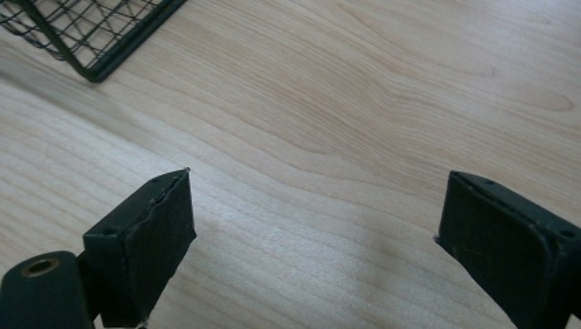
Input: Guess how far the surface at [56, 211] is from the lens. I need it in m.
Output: 0.114 meters
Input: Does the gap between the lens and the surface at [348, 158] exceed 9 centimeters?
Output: yes
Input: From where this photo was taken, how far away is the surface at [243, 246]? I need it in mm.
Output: 115 millimeters
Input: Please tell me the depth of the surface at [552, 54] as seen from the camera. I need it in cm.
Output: 17.5 centimeters
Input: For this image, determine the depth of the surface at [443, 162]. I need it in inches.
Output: 5.4 inches
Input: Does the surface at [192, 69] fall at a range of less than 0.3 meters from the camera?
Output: yes
